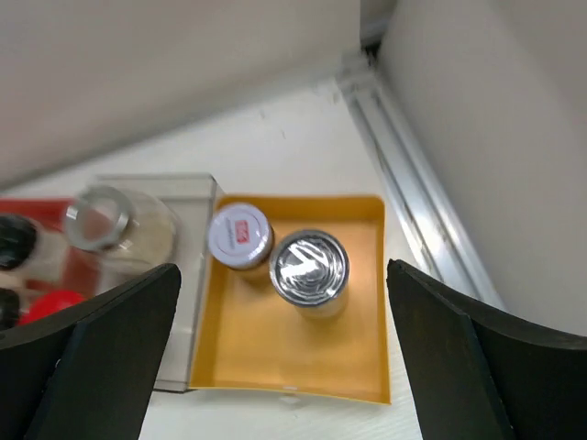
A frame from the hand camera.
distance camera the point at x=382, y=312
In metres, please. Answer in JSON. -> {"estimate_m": 0.377}
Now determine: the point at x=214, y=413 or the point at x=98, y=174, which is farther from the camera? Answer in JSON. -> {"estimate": "point at x=98, y=174"}
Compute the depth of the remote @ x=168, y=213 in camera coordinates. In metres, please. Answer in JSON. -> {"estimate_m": null}
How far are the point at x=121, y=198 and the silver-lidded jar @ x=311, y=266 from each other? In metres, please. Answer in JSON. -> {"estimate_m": 0.212}
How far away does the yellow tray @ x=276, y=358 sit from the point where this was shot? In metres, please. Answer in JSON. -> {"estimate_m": 0.387}
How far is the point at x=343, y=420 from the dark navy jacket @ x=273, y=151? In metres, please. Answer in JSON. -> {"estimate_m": null}
